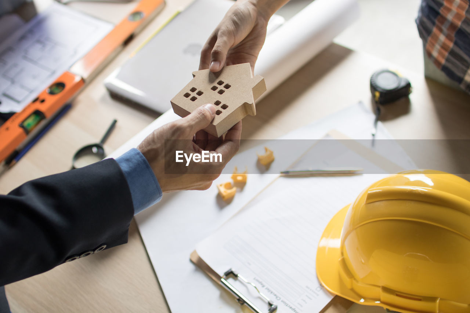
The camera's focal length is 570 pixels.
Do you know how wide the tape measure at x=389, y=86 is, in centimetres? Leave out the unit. 6.9
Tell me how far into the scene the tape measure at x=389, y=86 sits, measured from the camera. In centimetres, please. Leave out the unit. 95.8
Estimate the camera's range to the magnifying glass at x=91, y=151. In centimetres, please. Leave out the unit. 99.6
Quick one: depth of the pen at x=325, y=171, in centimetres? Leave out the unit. 91.0
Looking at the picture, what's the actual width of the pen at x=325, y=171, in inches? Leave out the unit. 0.4
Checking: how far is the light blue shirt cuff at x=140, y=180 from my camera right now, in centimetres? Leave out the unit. 76.3
